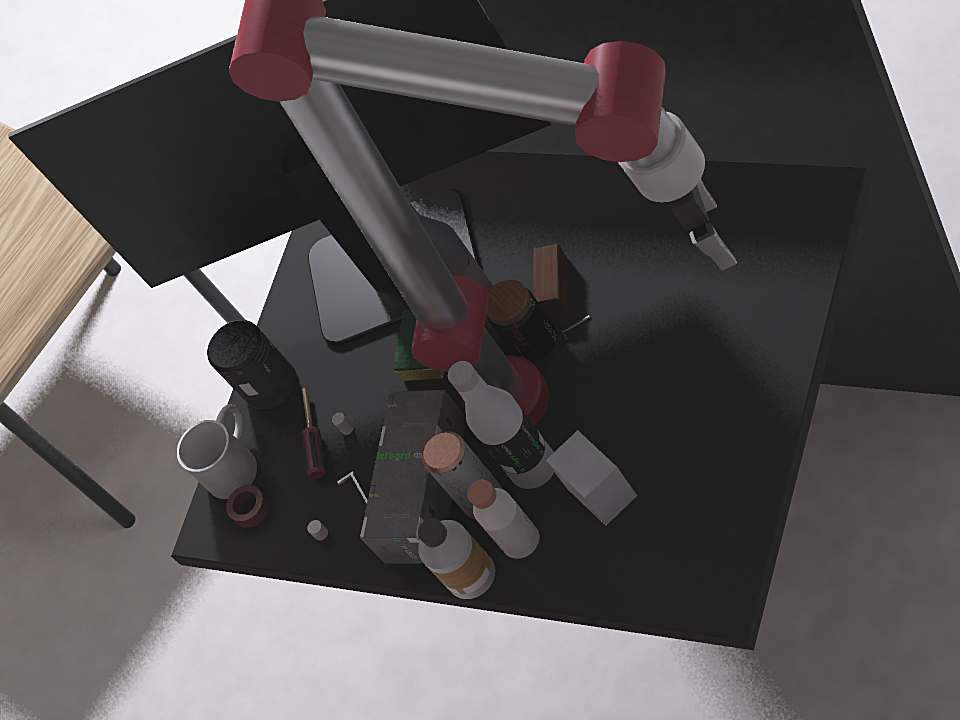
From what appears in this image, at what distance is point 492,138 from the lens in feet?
8.638

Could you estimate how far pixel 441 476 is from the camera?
2479mm

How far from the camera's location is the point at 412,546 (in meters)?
2.535

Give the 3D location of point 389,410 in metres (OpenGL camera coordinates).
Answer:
(-0.108, -0.060, -2.611)

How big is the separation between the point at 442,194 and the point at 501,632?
33.37 inches

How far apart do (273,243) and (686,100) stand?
4.375ft

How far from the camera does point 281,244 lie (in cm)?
393.6

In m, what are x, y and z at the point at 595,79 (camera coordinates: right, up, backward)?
(0.106, 0.258, -2.021)

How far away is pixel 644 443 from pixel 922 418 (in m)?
0.890

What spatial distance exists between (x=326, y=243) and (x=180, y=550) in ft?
1.465

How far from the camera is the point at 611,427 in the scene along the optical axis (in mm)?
2573

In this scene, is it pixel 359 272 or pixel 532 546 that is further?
pixel 359 272

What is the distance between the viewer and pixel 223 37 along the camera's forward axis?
4.249 meters

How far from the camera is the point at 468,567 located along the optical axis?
8.132 feet

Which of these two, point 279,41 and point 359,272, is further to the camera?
point 359,272

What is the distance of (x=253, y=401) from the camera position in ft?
9.027

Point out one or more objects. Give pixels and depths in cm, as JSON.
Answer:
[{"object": "block", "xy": [551, 279], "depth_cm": 266.6}]
